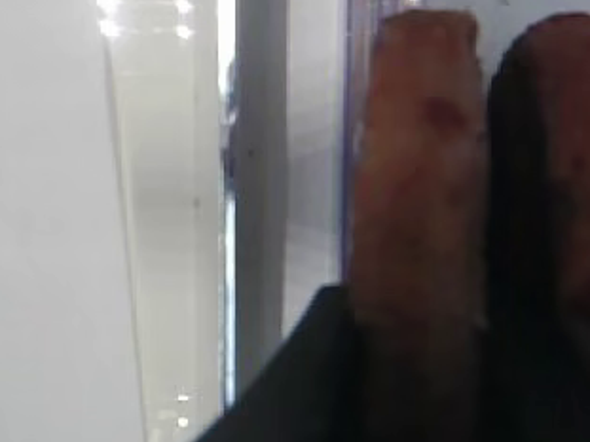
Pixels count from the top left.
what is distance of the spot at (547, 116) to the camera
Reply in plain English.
Its depth is about 4.6 inches.

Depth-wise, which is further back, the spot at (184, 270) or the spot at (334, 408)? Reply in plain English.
The spot at (184, 270) is farther.

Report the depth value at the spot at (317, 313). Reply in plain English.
Somewhere near 4.3 inches.

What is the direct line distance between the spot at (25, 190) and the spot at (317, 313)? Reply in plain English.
Around 4.1 inches, point to point.

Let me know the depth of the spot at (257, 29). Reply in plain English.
Roughly 7.2 inches from the viewpoint.

